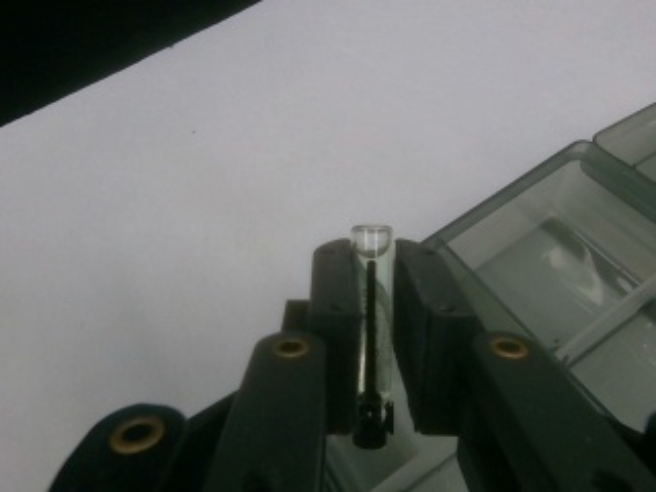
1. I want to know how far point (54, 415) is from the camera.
17.2 centimeters
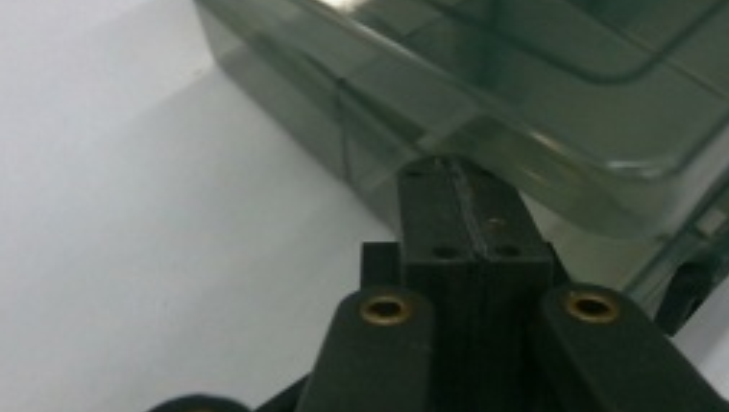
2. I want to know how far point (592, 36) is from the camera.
12.0 centimeters
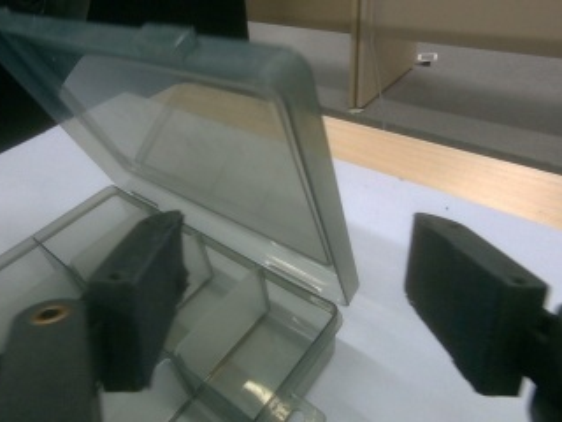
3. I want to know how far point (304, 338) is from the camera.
21.7 centimeters
